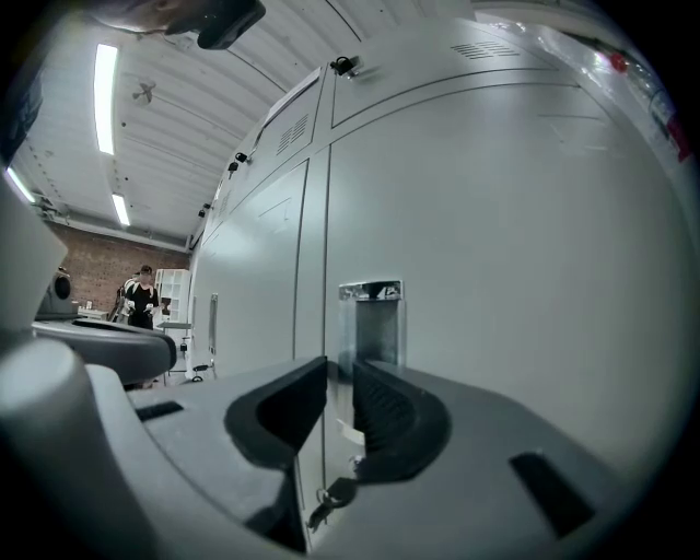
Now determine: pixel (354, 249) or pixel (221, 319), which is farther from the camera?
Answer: pixel (221, 319)
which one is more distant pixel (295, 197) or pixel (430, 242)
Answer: pixel (295, 197)
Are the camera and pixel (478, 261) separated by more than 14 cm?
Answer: no
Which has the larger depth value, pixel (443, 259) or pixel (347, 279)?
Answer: pixel (347, 279)
